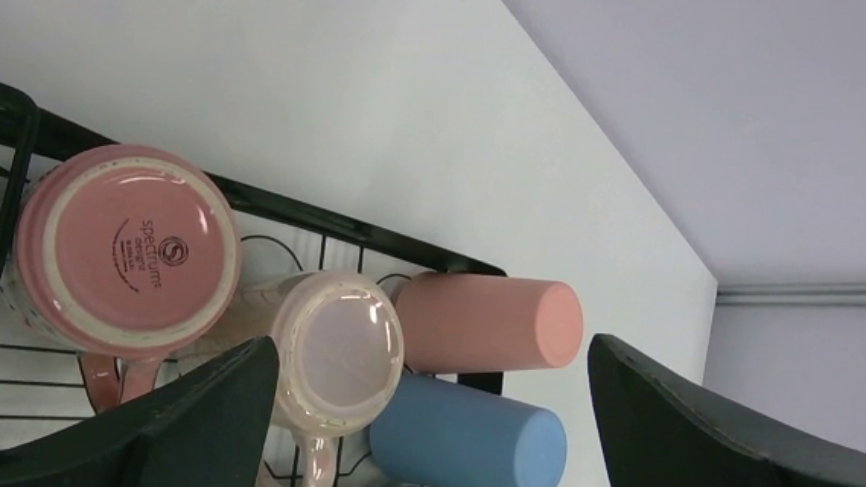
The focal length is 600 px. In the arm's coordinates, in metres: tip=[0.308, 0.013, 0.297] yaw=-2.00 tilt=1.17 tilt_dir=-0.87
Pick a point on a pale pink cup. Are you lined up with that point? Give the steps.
Pale pink cup: at (122, 268)
Going straight down, the gripper lands at: (194, 347)
Gap right in the image ≈ -0.032 m
Gap up in the image ≈ 0.031 m
Image right, in the arm's axes = (cos(yaw), sin(yaw)) = (cos(-2.00), sin(-2.00)) = (-0.416, -0.909)
Image up, in the arm's axes = (-sin(yaw), cos(yaw)) = (0.909, -0.416)
Move = gap right × image right + gap up × image up = -0.032 × (-0.416, -0.909) + 0.031 × (0.909, -0.416) = (0.041, 0.016) m
New position = tip + move = (0.308, 0.013) + (0.041, 0.016) = (0.349, 0.029) m
Length of the move = √(0.041² + 0.016²) = 0.044 m
Lined up (within 0.02 m)? 0.044 ≥ 0.02, so no
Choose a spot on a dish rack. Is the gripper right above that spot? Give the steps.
Dish rack: at (8, 387)
Going straight down, the gripper lands at: (194, 347)
Gap right in the image ≈ -0.045 m
Gap up in the image ≈ -0.021 m
Image right, in the arm's axes = (cos(yaw), sin(yaw)) = (cos(-2.00), sin(-2.00)) = (-0.416, -0.909)
Image up, in the arm's axes = (-sin(yaw), cos(yaw)) = (0.909, -0.416)
Move = gap right × image right + gap up × image up = -0.045 × (-0.416, -0.909) + (-0.021) × (0.909, -0.416) = (0.000, 0.050) m
New position = tip + move = (0.308, 0.013) + (0.000, 0.050) = (0.308, 0.063) m
Length of the move = √(0.000² + 0.050²) = 0.050 m
Lined up (within 0.02 m)? 0.050 ≥ 0.02, so no
